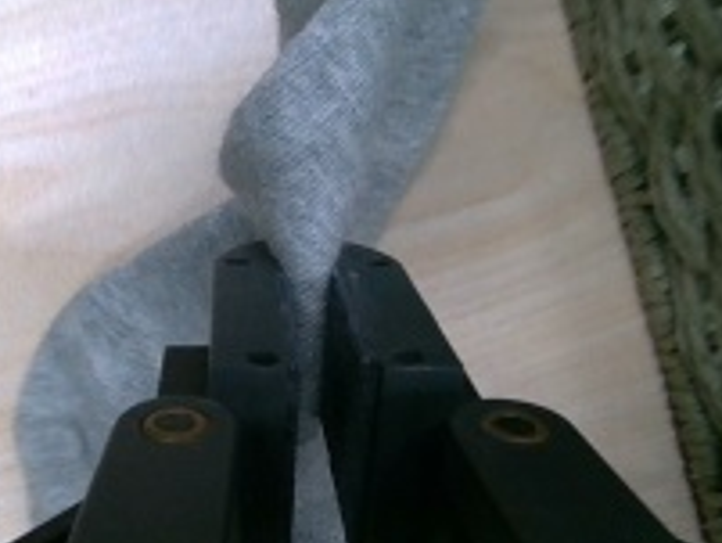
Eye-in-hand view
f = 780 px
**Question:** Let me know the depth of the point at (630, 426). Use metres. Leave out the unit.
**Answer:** 0.155

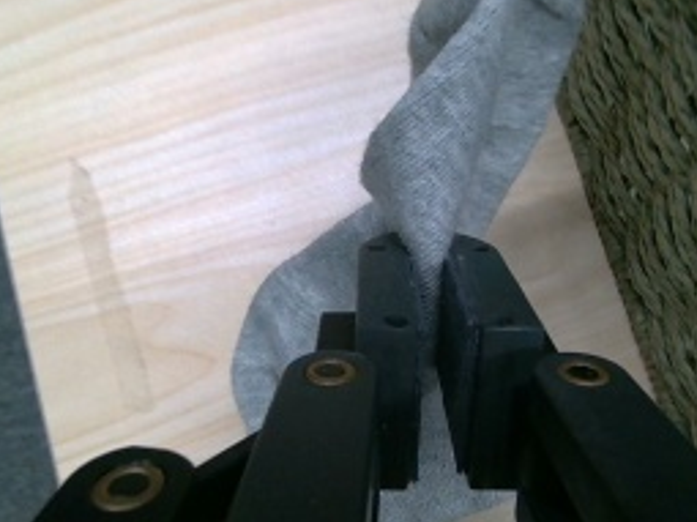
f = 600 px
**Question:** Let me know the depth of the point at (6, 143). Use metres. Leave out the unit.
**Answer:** 0.217

